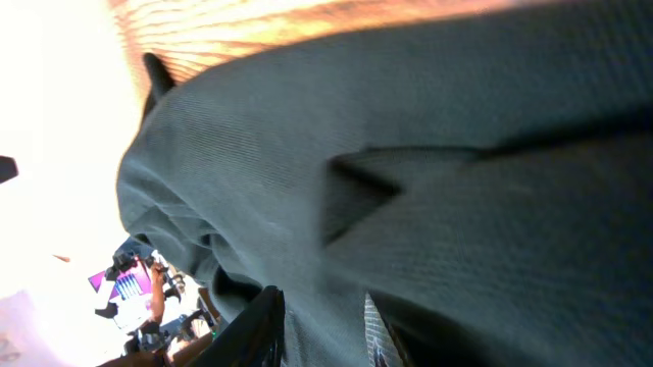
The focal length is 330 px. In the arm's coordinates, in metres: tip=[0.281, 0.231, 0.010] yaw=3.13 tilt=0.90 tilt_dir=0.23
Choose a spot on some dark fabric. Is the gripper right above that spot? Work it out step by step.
Dark fabric: pixel (409, 163)
Spot straight below the gripper: (344, 288)
Offset right in the picture ≈ 0.008 m
Offset up in the picture ≈ 0.044 m
Picture right, in the arm's axes = (cos(yaw), sin(yaw)) = (cos(3.13), sin(3.13)) = (-1.000, 0.012)
Picture up, in the arm's axes = (-sin(yaw), cos(yaw)) = (-0.012, -1.000)
Move = offset right · picture right + offset up · picture up = 0.008 · (-1.000, 0.012) + 0.044 · (-0.012, -1.000) = (-0.009, -0.044) m
Target = tip + move = (0.281, 0.231) + (-0.009, -0.044) = (0.272, 0.187) m
Distance to move = √((-0.009)² + (-0.044)²) = 0.045 m
Lined up (within 0.02 m)? 0.045 ≥ 0.02, so no
